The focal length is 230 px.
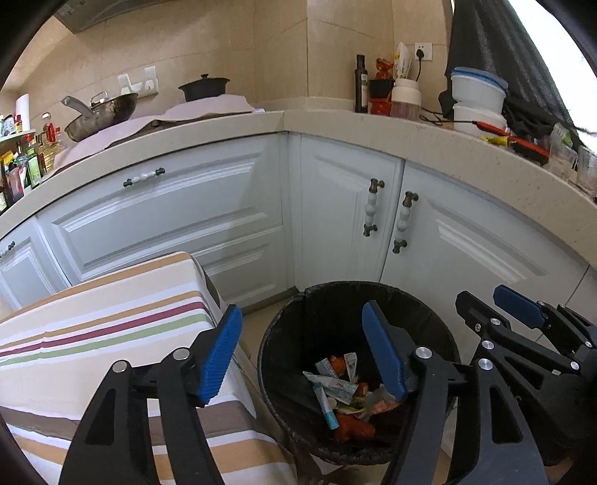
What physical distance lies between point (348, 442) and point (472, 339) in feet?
0.89

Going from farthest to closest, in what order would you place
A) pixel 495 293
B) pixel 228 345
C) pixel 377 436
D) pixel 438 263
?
pixel 438 263 → pixel 377 436 → pixel 495 293 → pixel 228 345

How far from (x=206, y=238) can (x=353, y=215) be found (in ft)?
1.44

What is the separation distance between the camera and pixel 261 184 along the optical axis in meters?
0.66

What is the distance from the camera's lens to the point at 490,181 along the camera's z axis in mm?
195

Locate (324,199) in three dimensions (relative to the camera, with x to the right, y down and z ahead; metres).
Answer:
(0.058, -0.132, 0.577)

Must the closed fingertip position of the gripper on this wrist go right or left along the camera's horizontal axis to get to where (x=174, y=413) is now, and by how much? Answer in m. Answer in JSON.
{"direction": "left", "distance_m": 0.036}

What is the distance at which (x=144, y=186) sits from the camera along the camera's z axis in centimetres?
47.4

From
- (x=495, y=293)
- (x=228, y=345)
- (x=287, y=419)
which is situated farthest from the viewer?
(x=287, y=419)

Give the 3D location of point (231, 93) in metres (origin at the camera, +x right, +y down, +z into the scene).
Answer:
(-0.340, -0.766, 0.885)

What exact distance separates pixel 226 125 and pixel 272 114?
0.13 meters

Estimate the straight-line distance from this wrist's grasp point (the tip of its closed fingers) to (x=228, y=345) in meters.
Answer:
0.05

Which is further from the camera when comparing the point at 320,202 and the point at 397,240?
the point at 320,202

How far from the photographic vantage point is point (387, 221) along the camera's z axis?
410 mm

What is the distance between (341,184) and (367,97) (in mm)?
467

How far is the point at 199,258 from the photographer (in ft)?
2.21

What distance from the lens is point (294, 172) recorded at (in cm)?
66.2

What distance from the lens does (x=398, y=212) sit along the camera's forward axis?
381 mm

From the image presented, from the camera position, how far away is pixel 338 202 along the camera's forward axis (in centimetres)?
52.9

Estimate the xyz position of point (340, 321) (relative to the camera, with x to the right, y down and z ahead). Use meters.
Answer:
(0.067, 0.124, 0.383)

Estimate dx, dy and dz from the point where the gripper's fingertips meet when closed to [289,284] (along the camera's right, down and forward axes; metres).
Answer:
(-0.052, 0.109, 0.830)

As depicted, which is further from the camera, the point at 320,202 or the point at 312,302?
the point at 320,202

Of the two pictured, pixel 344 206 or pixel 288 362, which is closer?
pixel 288 362

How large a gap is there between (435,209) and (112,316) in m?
0.49

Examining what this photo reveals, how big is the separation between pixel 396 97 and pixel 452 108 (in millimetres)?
200

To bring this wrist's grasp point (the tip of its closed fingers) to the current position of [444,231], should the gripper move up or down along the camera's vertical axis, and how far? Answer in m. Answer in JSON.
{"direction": "up", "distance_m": 0.065}

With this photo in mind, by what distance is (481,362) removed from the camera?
62 millimetres
